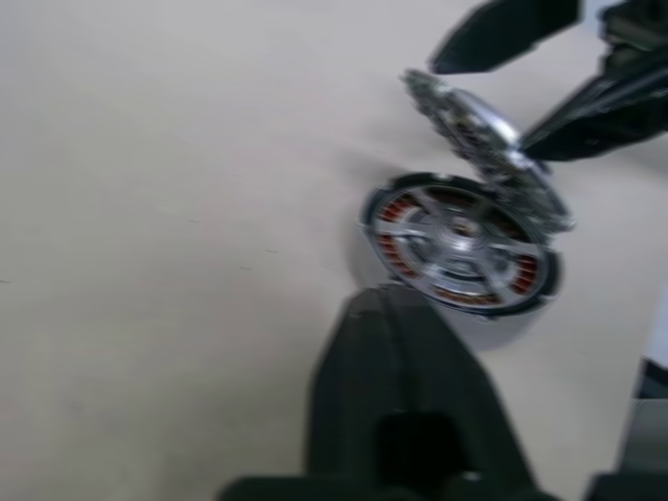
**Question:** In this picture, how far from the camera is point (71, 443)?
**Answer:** Close to 10.3 centimetres.

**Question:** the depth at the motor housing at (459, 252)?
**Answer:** I'd estimate 15.1 centimetres.

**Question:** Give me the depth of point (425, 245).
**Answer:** Looks like 15.1 centimetres.

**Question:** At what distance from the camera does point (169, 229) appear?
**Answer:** It's about 15.1 centimetres away.

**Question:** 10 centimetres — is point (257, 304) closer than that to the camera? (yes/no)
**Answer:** no

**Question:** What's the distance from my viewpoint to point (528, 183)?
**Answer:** Estimated at 14.9 centimetres.

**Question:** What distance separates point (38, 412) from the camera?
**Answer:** Looks like 10.6 centimetres.

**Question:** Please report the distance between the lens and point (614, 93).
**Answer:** That's 12.9 centimetres.

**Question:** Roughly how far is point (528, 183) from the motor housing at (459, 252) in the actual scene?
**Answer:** About 3.5 centimetres apart.

